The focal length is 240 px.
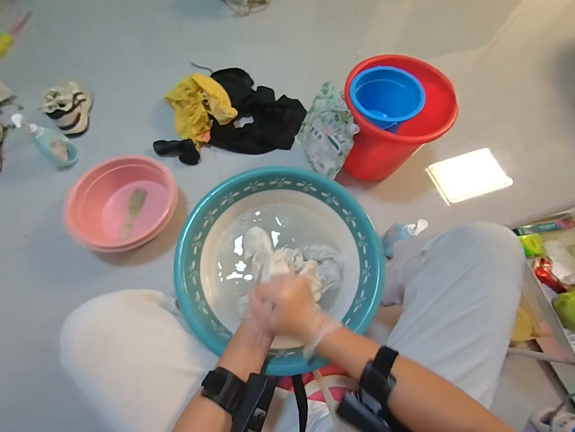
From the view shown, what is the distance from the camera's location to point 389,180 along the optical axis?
1034 millimetres

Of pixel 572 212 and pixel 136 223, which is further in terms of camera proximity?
pixel 136 223

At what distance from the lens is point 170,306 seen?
42.5 cm

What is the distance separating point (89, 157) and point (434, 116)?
218.8 centimetres

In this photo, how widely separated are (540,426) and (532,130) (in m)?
1.384

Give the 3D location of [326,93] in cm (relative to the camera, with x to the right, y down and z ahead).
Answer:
(11.9, -38.0, 75.7)

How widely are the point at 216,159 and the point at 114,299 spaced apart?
0.690 m

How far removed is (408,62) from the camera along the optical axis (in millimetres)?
741

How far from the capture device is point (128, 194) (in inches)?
33.39

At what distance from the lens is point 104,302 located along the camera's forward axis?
363 millimetres

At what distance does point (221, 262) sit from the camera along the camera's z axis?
0.519 meters

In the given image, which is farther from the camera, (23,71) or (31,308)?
(23,71)

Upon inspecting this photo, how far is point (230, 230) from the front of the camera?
1.802 ft

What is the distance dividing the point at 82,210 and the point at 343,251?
0.782 m

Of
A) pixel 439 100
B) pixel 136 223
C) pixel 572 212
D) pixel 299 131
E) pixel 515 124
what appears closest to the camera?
pixel 572 212

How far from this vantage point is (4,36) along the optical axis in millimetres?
1127

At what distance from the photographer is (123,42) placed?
165.3 centimetres

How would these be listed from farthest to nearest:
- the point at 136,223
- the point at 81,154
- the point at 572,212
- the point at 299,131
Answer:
the point at 81,154 → the point at 299,131 → the point at 136,223 → the point at 572,212

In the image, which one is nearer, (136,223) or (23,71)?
(136,223)

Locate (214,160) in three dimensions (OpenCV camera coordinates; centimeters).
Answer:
(-28.7, -21.8, 96.1)

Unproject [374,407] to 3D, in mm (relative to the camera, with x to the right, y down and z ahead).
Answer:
(106, 234, 299)

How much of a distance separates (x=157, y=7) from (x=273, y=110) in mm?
1441

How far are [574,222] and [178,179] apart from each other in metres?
1.162
